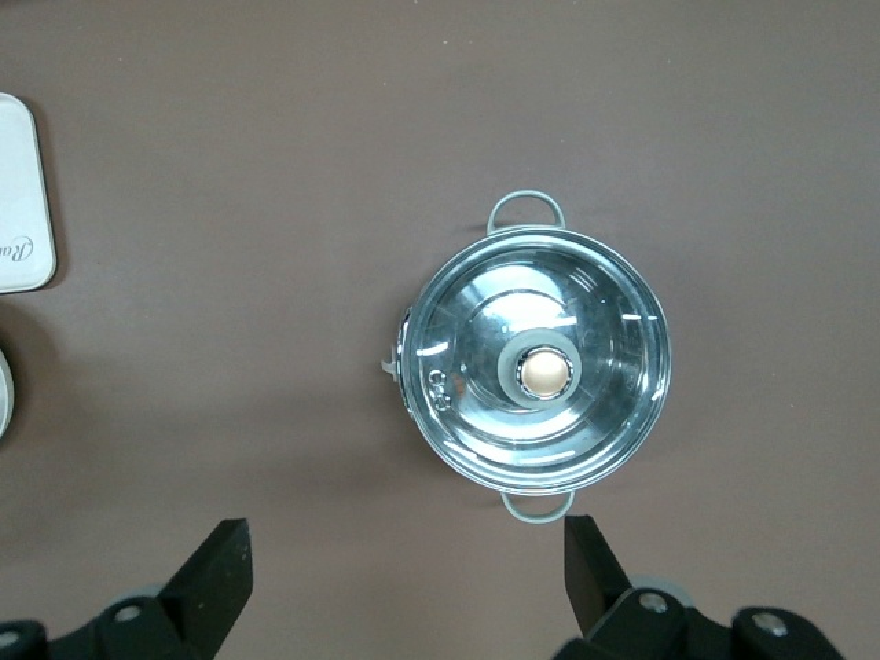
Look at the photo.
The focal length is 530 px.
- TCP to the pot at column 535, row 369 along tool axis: 27.3 centimeters
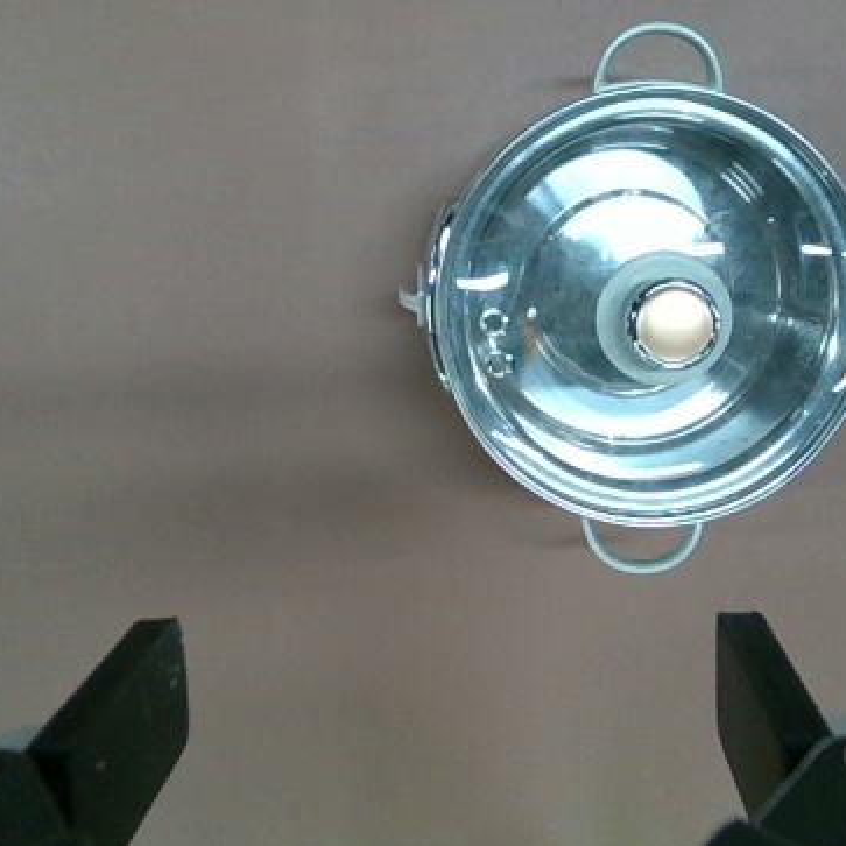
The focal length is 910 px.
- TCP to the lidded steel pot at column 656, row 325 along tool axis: 28.6 centimeters
